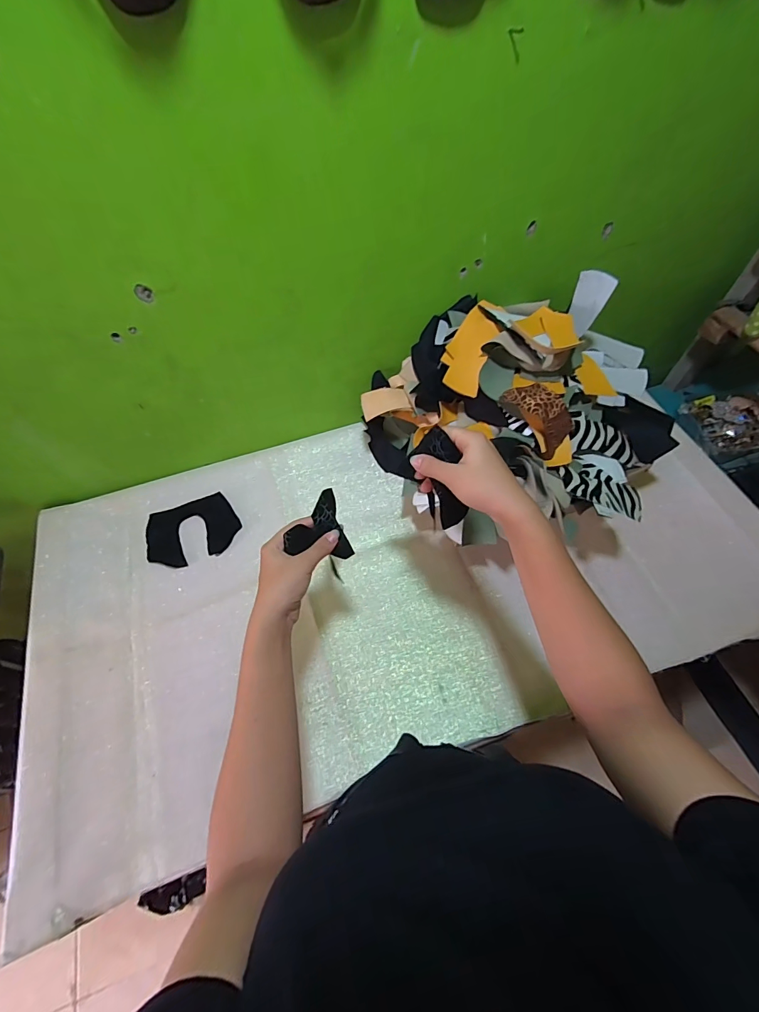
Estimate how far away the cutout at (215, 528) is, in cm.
72.0
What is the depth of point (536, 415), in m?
0.540
